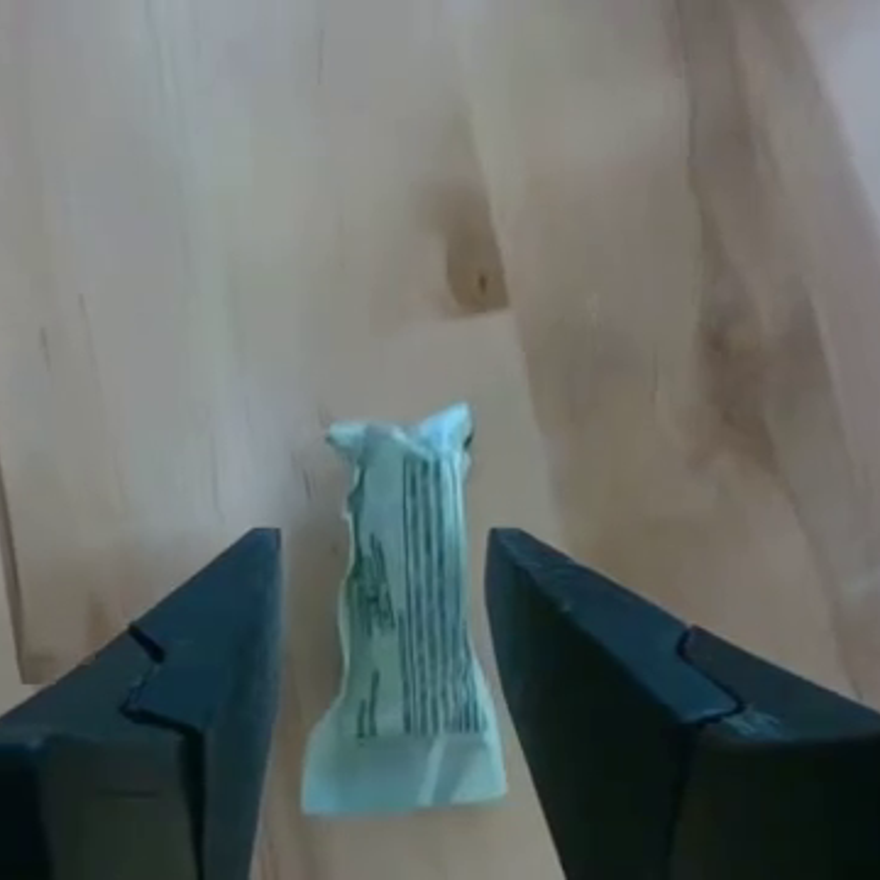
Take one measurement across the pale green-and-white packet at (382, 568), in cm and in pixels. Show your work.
Actual size ≈ 5.4 cm
Edge pixels: (369, 423), (406, 809)
Size in pixels = sqrt((406 - 369)^2 + (809 - 423)^2) = 388 px
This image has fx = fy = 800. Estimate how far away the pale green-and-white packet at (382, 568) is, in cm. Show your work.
Distance from the camera = focal length * actual size / size in pixels = 800 * 5.4 / 388 = 11.1 cm
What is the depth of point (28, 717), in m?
0.060
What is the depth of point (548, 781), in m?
0.088
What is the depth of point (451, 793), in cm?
10.9
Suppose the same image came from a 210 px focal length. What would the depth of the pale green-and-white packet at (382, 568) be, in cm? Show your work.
Distance from the camera = focal length * actual size / size in pixels = 210 * 5.4 / 388 = 2.9 cm
